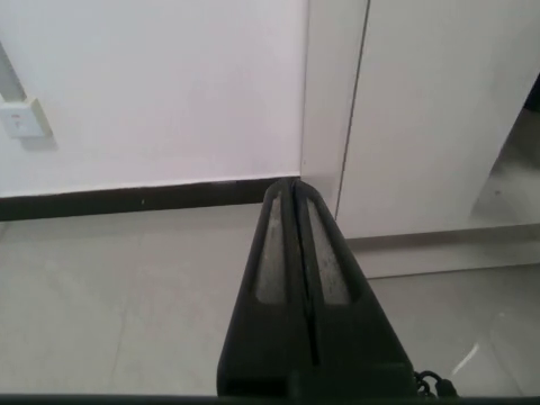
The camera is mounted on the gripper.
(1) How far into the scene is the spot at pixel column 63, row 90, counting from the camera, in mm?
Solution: 600 millimetres
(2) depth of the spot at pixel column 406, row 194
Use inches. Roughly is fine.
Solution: 21 inches
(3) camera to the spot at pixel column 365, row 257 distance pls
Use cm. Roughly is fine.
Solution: 66 centimetres
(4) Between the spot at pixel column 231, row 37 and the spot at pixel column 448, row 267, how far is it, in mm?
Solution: 556 millimetres
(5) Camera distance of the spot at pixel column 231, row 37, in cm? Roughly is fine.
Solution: 59 centimetres
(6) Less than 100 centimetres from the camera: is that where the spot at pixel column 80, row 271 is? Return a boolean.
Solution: true
